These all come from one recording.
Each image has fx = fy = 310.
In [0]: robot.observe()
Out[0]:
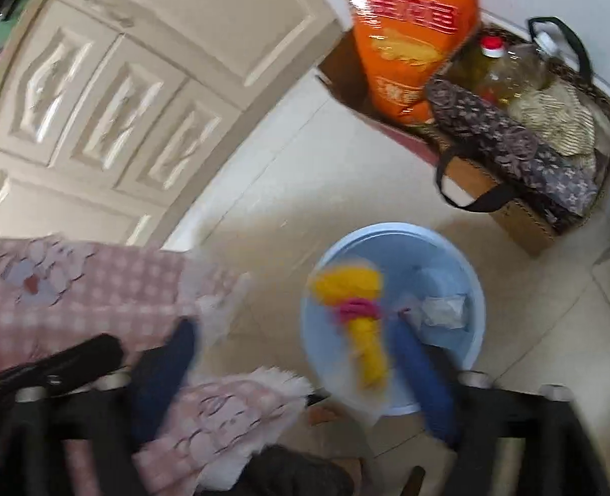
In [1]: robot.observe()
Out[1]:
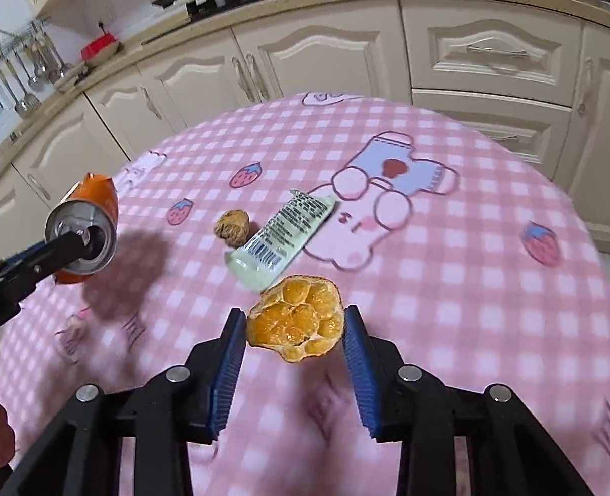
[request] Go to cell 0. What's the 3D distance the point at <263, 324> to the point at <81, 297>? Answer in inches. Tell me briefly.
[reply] About 21.7 inches, straight-line.
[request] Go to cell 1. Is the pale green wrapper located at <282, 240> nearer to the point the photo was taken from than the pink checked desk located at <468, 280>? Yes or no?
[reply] no
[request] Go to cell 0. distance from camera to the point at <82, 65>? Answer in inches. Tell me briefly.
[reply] Depth: 18.9 inches.
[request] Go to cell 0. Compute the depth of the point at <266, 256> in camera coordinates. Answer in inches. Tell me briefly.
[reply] Around 32.5 inches.
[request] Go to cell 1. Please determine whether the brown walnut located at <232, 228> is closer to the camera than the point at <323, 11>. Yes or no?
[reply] yes
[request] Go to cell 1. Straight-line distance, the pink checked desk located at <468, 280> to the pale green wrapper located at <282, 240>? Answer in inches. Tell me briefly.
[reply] approx 4.6 inches
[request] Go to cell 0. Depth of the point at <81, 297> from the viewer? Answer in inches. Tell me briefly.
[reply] Close to 10.9 inches.
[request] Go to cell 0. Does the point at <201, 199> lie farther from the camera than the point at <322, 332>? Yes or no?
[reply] yes
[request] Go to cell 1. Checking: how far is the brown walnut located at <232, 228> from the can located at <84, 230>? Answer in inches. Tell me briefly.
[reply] Looks like 4.0 inches.
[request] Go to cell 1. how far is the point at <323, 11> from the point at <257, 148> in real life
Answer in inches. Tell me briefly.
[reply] Roughly 18.8 inches.
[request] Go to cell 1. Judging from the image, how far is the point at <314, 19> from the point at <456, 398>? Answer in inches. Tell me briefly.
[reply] I get 27.9 inches.
